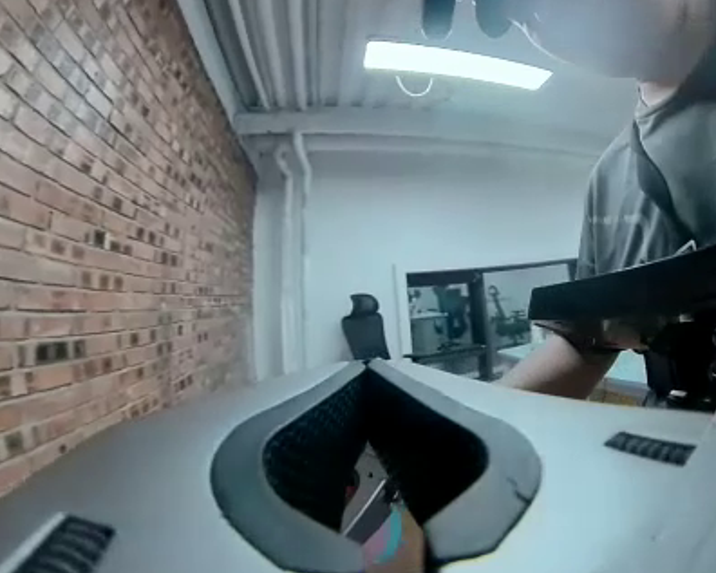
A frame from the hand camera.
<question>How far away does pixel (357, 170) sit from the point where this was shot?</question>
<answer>2.58 m</answer>
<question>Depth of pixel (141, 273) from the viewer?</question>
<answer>0.86 m</answer>
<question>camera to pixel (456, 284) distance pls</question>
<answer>2.85 m</answer>
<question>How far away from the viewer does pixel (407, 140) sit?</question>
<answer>2.08 m</answer>
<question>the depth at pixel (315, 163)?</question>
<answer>2.51 m</answer>
